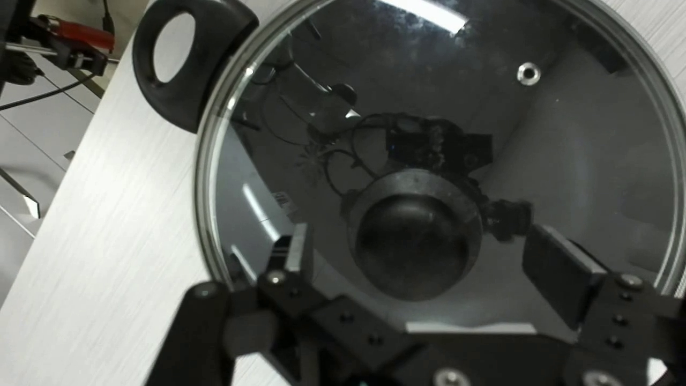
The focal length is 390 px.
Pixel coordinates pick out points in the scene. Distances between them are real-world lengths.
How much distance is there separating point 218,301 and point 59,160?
3.427 feet

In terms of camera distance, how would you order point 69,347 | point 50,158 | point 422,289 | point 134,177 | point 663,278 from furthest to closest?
point 50,158
point 69,347
point 134,177
point 663,278
point 422,289

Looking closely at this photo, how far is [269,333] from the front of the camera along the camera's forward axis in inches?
4.47

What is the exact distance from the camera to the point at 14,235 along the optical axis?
28.77 inches

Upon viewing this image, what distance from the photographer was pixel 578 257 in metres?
0.13

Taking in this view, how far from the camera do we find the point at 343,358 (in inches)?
3.35

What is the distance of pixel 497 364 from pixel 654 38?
27.3cm

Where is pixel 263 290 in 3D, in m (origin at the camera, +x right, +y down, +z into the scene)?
(-0.023, 0.027, 0.110)

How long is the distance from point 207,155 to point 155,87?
0.05m

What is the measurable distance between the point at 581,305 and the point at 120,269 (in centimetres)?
39.9

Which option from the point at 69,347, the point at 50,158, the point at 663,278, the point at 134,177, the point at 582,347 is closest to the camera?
the point at 582,347

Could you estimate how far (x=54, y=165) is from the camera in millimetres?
910

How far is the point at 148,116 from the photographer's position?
1.164ft

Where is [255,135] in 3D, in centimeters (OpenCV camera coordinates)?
(-5.0, -3.3, 22.1)

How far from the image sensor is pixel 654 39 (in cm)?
25.3

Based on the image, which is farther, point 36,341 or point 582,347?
point 36,341

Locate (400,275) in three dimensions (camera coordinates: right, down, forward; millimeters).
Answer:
(23, 33, 159)

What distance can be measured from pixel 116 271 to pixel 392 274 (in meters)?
0.34

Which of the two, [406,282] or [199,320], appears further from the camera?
[406,282]

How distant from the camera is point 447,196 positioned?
16.0 cm

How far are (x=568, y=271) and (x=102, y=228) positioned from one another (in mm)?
405

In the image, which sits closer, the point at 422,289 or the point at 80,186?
the point at 422,289

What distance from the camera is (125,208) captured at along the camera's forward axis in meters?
0.38
